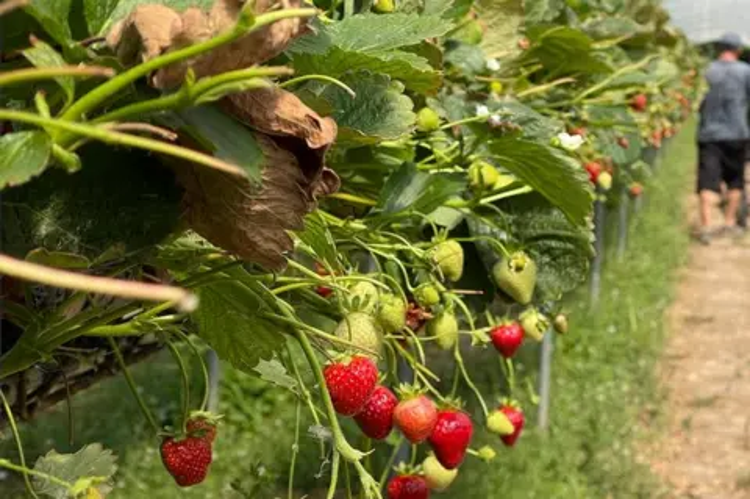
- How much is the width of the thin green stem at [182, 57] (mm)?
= 4
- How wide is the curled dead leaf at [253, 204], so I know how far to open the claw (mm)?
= 73
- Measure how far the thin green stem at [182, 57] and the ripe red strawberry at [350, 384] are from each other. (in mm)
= 391
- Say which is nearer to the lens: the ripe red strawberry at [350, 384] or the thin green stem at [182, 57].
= thin green stem
